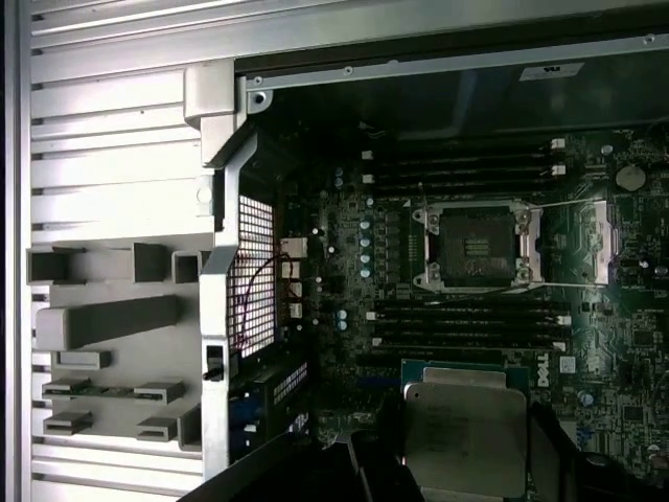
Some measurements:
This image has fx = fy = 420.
Q: I'd like to know which is nearer the camera: the spot at pixel [207, 310] or the cpu at [465, 433]. Reply in plain English.
A: The cpu at [465, 433] is nearer.
Q: Please identify which of the spot at pixel [18, 294] and the motherboard at [355, 315] is nearest the camera. Reply in plain English.
A: The motherboard at [355, 315], by the look of it.
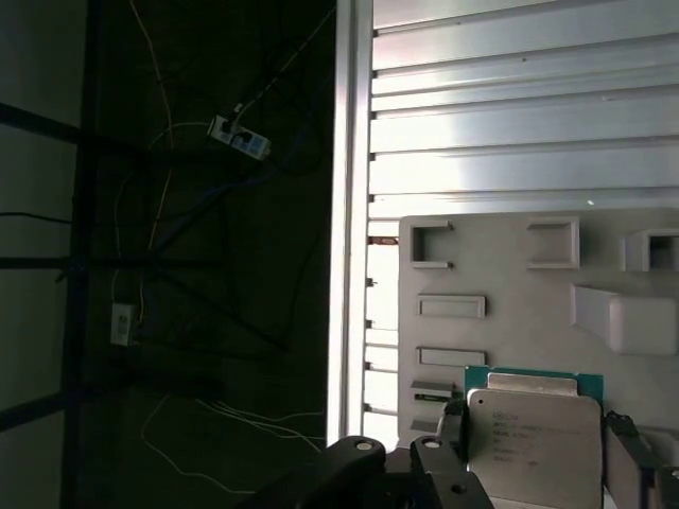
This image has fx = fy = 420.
Q: I'd like to know which is nearer the camera: the spot at pixel [167, 423] or the cpu at [536, 439]. Reply in plain English.
A: The cpu at [536, 439] is nearer.
Q: Please identify which of the tray at [509, 287] and the spot at pixel [560, 492] is nearest the camera. Reply in plain English.
A: The spot at pixel [560, 492], by the look of it.
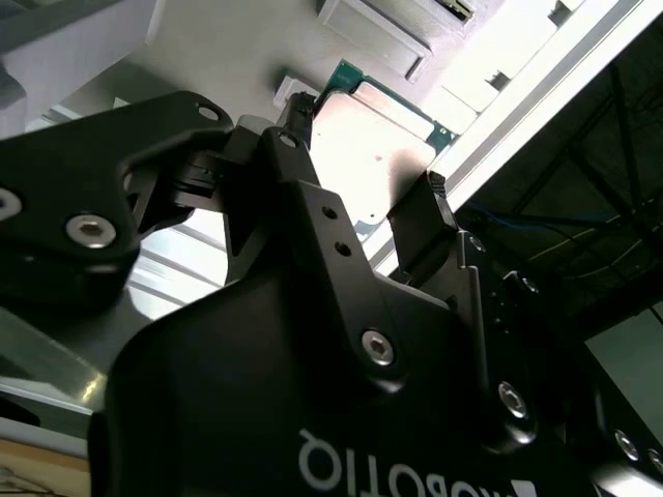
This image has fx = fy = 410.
Q: I'd like to know which is nearer the camera: the spot at pixel [397, 364] or the cpu at [378, 140]. Reply in plain English.
A: The spot at pixel [397, 364] is nearer.
Q: Please identify which of the spot at pixel [386, 252] and the spot at pixel [159, 381] is nearest the camera. Reply in plain English.
A: The spot at pixel [159, 381], by the look of it.
